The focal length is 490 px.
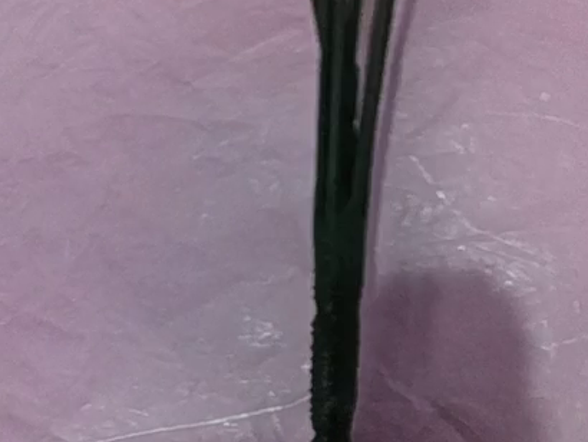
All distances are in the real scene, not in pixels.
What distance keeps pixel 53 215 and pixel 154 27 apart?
0.192 ft

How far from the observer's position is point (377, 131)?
10.6cm

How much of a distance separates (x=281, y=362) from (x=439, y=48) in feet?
0.262

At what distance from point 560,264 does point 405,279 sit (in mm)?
33

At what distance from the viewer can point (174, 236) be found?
0.112 metres

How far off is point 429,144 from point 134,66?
8.1cm

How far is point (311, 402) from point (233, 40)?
0.089 meters

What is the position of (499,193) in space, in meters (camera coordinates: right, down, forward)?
(0.044, -0.006, 0.097)

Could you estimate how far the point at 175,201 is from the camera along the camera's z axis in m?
0.114

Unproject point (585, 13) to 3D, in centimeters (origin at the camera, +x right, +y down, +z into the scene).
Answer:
(7.2, -5.3, 9.9)

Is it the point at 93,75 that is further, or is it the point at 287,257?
the point at 93,75

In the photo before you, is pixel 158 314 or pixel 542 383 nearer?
pixel 542 383

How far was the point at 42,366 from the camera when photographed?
114 mm

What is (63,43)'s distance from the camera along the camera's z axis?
13.5 centimetres

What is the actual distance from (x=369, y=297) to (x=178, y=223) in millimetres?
47

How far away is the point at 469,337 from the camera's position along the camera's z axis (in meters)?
0.093

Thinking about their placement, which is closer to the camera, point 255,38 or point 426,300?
point 426,300

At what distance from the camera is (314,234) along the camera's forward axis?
10.4 centimetres

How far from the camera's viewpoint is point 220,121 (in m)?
0.115

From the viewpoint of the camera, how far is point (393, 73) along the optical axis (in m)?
0.107

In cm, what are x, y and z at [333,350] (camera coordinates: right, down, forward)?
(0.8, 2.7, 9.8)
